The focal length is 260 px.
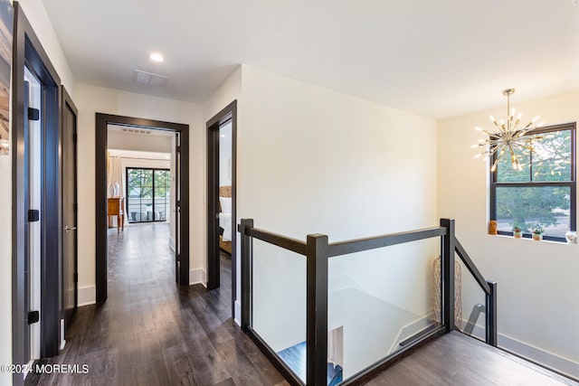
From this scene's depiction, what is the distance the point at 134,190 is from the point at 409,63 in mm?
10210

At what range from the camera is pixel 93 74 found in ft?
8.82

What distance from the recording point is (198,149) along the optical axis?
3.60 meters

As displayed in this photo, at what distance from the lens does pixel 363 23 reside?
190 cm

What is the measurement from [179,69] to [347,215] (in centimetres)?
250

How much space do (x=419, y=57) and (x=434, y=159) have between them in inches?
103

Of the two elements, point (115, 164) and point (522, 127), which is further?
point (115, 164)

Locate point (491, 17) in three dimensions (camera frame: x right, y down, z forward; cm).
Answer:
(142, -124, 183)

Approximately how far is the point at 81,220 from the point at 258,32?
2759 mm

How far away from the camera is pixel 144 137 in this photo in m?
6.42

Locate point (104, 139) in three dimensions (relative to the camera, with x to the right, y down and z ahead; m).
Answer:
(-2.15, -0.62, 3.02)

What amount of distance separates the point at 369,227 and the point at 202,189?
7.84ft

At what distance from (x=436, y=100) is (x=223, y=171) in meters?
4.42

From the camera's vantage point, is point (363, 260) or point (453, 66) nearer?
point (453, 66)

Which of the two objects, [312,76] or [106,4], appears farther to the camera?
[312,76]

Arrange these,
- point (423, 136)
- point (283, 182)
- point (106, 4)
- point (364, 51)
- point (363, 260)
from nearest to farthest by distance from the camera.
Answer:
point (106, 4) → point (364, 51) → point (283, 182) → point (363, 260) → point (423, 136)

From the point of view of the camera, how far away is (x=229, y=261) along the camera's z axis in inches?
190

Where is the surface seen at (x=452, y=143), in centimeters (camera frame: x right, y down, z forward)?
(272, -83, 432)

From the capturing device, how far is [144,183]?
32.8 feet

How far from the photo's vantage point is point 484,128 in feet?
13.1

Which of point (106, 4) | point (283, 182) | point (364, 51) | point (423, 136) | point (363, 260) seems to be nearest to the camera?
point (106, 4)

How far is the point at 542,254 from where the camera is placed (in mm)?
3393

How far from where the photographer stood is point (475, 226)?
13.3 ft
